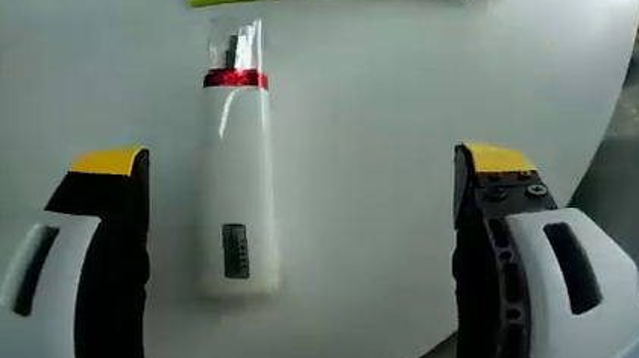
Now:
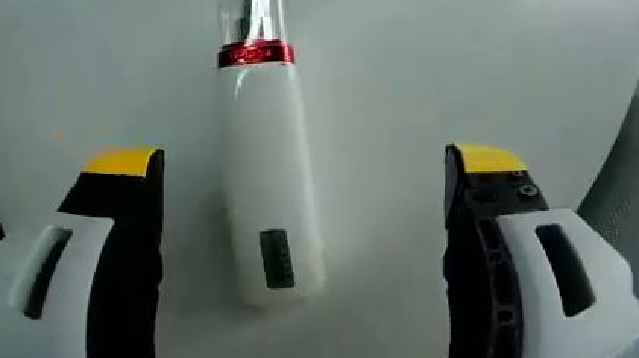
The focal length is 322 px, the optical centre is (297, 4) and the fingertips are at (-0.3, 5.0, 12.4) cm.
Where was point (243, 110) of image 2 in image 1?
[222, 125]
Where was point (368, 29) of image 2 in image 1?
[335, 70]
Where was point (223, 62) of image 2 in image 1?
[209, 83]
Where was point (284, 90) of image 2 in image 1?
[258, 111]
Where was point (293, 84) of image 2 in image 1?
[265, 107]
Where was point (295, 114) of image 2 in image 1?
[263, 131]
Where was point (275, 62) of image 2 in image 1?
[252, 87]
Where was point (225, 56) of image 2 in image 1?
[211, 79]
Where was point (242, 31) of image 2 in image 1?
[226, 60]
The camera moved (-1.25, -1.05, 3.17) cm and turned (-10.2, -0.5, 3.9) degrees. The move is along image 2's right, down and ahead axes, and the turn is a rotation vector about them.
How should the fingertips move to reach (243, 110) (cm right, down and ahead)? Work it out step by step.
In image 1: (222, 125)
Lens distortion: too large to triangulate
Depth ~ 13.8 cm
Right of the camera ~ -2.5 cm
Down from the camera ~ 4.8 cm
From the fingertips = (right, down, depth) - fingertips = (-2.5, 4.8, 13.8) - (-0.3, 5.0, 12.4) = (-2.2, -0.2, 1.4) cm
Between the fingers? maybe
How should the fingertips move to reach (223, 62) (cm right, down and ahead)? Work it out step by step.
In image 1: (209, 83)
Lens distortion: too large to triangulate
Depth ~ 15.0 cm
Right of the camera ~ -3.6 cm
Down from the camera ~ 2.8 cm
From the fingertips = (right, down, depth) - fingertips = (-3.6, 2.8, 15.0) - (-0.3, 5.0, 12.4) = (-3.3, -2.2, 2.6) cm
Between the fingers? no
